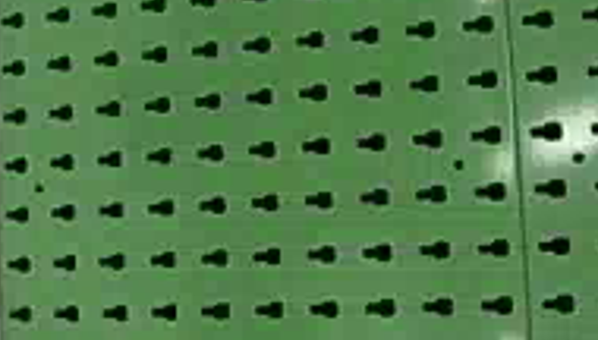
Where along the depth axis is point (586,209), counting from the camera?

It's roughly 620 mm from the lens.

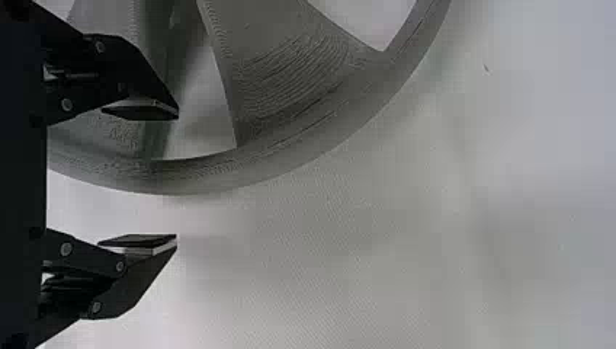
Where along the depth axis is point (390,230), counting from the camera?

It's roughly 175 mm from the lens.

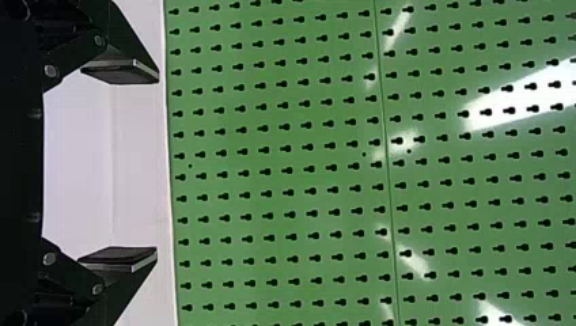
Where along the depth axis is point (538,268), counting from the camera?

It's roughly 612 mm from the lens.

